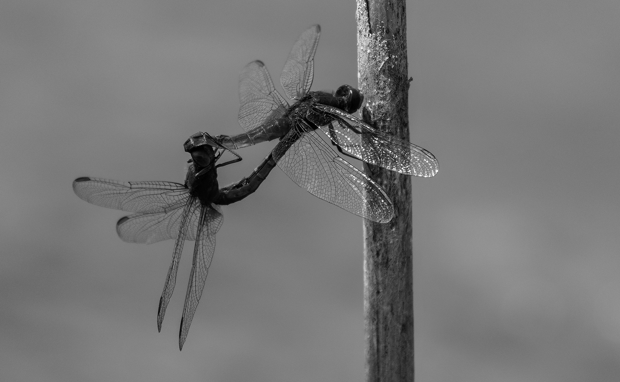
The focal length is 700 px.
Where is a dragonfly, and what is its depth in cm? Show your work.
Position in the image: (326, 122)
Edges: (241, 73), (392, 203)
Size in the image = √((392 - 241)² + (203 - 73)²) = 199 px
Actual size ≈ 4.0 cm
Distance from the camera = focal length · actual size / size in the image = 700 · 4.0 / 199 = 14.1 cm
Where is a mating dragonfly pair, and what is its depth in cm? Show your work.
Position in the image: (289, 156)
Edges: (118, 231), (363, 122)
Size in the image = √((363 - 118)² + (231 - 122)²) = 268 px
Actual size ≈ 5.5 cm
Distance from the camera = focal length · actual size / size in the image = 700 · 5.5 / 268 = 14.4 cm
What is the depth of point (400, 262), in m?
0.136
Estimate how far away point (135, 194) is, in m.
0.154
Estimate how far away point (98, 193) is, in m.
0.154
